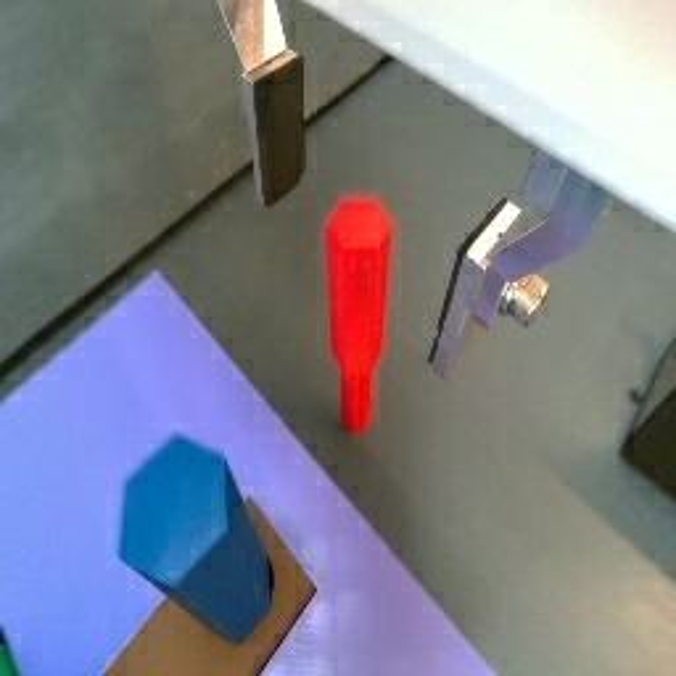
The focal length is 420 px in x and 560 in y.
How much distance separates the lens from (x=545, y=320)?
0.797 ft

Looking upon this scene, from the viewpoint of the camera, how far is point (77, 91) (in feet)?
0.83

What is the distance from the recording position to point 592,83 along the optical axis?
61 mm

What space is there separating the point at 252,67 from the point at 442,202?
0.680 ft

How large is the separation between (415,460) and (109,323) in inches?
5.99

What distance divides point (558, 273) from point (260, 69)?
0.722 feet

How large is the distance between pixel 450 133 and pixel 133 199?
0.788 feet

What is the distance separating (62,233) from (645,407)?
0.34 m

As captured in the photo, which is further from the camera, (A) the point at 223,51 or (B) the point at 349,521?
(A) the point at 223,51

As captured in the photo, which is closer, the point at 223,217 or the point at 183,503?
the point at 183,503

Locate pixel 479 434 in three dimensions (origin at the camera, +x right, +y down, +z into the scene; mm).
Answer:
(77, 36, 212)

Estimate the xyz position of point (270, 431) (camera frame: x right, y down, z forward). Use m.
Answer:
(-0.023, 0.026, 0.157)

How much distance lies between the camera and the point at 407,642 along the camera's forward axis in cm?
12.3

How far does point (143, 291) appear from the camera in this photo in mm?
192

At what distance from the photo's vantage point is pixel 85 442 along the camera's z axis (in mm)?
158

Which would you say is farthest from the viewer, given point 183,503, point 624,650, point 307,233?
point 307,233

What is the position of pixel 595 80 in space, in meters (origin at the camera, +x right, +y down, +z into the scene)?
(0.040, -0.029, 0.061)

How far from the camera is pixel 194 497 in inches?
3.08

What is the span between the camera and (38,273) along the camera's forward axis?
244mm

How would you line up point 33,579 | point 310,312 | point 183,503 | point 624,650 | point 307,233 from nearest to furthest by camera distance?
point 183,503
point 33,579
point 624,650
point 310,312
point 307,233

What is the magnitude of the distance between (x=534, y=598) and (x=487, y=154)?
240 mm

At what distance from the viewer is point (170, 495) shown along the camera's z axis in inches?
3.09

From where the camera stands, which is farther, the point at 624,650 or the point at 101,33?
the point at 101,33
